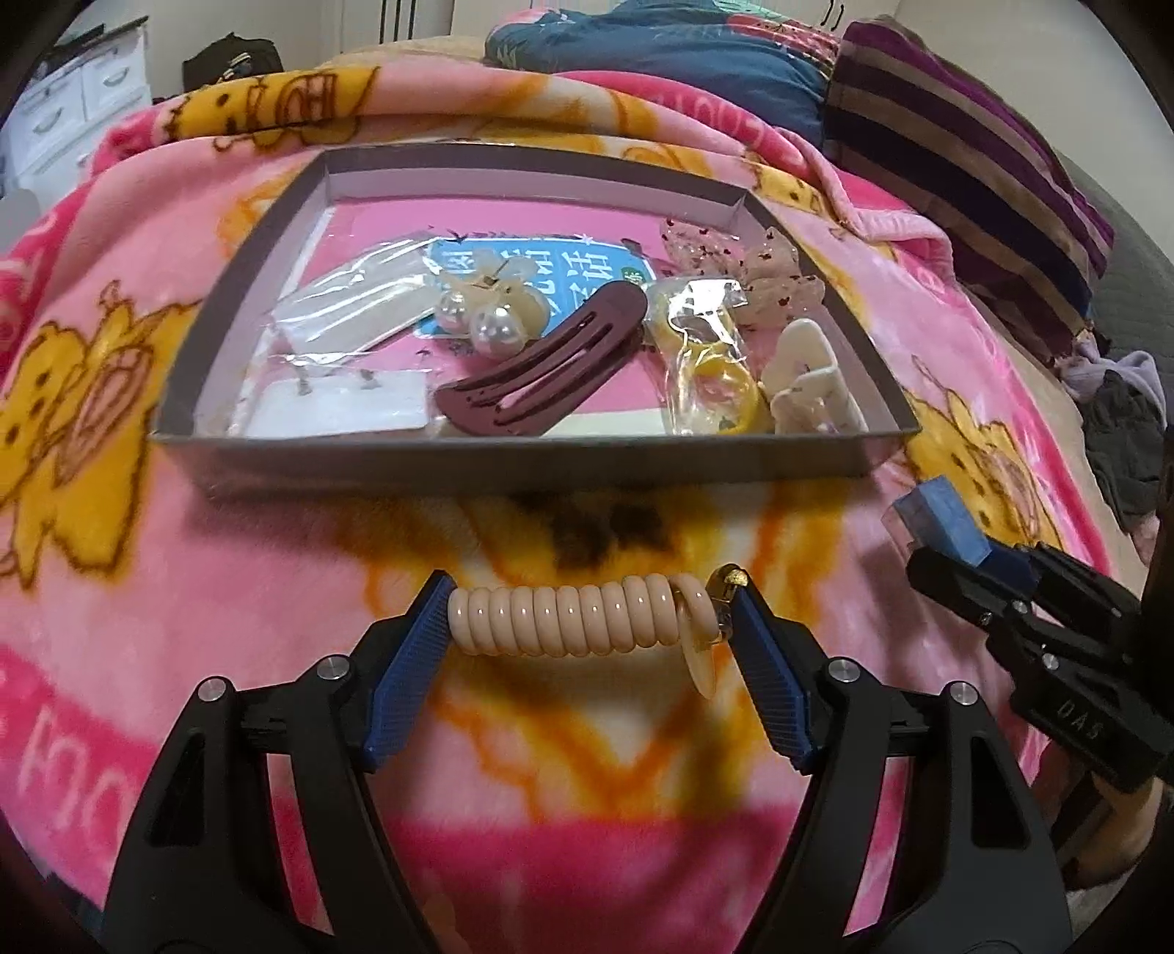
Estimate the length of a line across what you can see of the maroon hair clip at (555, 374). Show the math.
Physical size ≈ 3.2 cm
Endpoints: (534, 340), (577, 408)
Size in pixels = √((577 − 534)² + (408 − 340)²) = 80 px
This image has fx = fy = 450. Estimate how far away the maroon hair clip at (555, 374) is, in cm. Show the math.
Distance = focal length × physical size / size in pixels = 450 × 3.2 / 80 = 18.0 cm
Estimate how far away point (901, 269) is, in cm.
37.0
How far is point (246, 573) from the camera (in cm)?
11.2
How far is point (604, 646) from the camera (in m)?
0.100
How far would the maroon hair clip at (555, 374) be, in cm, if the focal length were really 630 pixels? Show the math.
Distance = focal length × physical size / size in pixels = 630 × 3.2 / 80 = 25.2 cm
